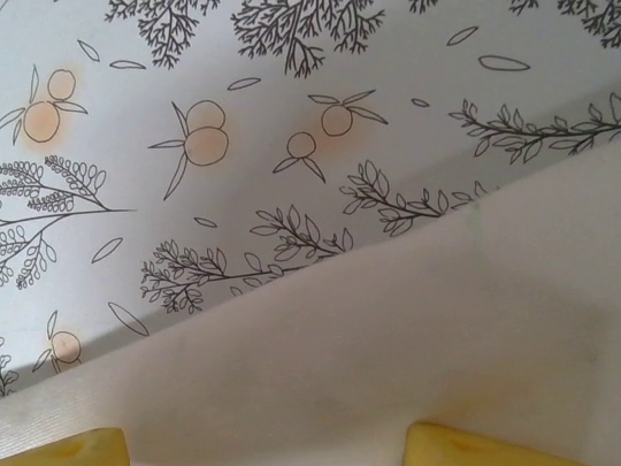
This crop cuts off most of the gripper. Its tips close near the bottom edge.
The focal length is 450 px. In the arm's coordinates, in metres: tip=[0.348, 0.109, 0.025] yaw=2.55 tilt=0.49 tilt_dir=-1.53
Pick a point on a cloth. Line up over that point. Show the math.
Cloth: pixel (265, 411)
Spot straight below the gripper: (279, 430)
Error right in the picture ≈ -0.004 m
Error up in the picture ≈ 0.004 m
Picture right, in the arm's axes = (cos(yaw), sin(yaw)) = (cos(2.55), sin(2.55)) = (-0.830, 0.558)
Picture up, in the arm's axes = (-sin(yaw), cos(yaw)) = (-0.558, -0.830)
Move = error right * picture right + error up * picture up = -0.004 * (-0.830, 0.558) + 0.004 * (-0.558, -0.830) = (0.001, -0.006) m
New position = tip + move = (0.348, 0.109) + (0.001, -0.006) = (0.349, 0.103) m
Distance to move = sqrt(0.001^2 + (-0.006)^2) = 0.006 m
Lined up to begin with (within 0.02 m)? 0.006 < 0.02, so yes
